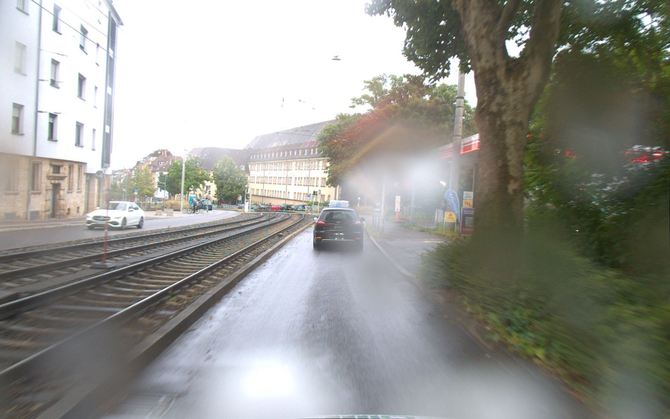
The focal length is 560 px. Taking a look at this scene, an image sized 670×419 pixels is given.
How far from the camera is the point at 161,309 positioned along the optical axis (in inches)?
322

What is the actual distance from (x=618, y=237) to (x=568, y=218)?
1796 mm

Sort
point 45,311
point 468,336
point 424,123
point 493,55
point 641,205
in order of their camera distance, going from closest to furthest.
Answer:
point 468,336 → point 45,311 → point 493,55 → point 641,205 → point 424,123

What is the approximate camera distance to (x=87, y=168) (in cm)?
4108

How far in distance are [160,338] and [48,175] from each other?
3197cm

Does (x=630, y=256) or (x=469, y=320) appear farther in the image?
(x=630, y=256)

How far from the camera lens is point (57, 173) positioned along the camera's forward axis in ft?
115

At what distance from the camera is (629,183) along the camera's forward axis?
1162 cm

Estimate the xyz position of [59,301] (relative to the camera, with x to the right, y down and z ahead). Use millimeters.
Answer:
(-4113, 1335, 8251)

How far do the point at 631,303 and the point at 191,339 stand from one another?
14.7ft

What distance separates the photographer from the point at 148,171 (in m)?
78.9

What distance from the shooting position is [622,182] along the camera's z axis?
1227 centimetres

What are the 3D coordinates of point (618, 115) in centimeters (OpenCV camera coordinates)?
(646, -200, 1308)

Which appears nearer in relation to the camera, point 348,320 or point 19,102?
point 348,320

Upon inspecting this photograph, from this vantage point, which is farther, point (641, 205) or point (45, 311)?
point (641, 205)

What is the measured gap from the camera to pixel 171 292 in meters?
9.34

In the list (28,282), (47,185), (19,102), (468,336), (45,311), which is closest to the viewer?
(468,336)

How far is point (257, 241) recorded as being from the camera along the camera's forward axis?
77.9 ft

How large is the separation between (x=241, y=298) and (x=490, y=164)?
449 centimetres

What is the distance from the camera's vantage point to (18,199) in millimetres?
30486

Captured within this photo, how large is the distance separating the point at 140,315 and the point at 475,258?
15.3 feet

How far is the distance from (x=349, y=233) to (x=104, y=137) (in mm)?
33682

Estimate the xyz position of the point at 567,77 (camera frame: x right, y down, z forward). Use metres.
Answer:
(5.51, -2.98, 13.68)
